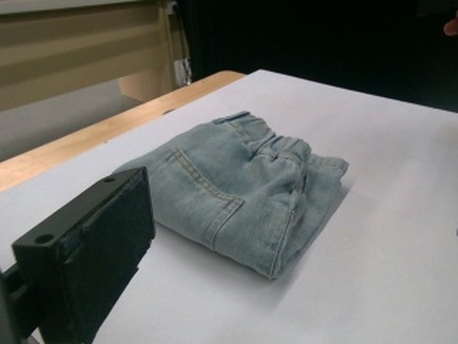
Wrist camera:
measured depth of the jeans (inches): 11
object width the jeans (inches): 7
